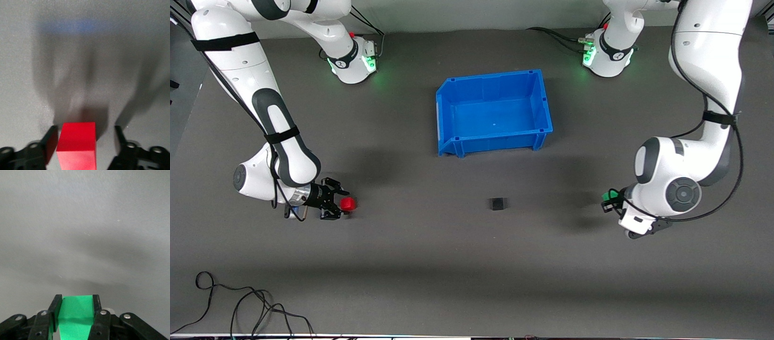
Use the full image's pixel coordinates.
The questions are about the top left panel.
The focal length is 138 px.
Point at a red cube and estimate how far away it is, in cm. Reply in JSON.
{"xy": [77, 144], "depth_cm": 11.7}
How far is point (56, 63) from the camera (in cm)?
11.6
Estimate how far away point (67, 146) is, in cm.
11.6
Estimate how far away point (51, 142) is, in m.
0.138
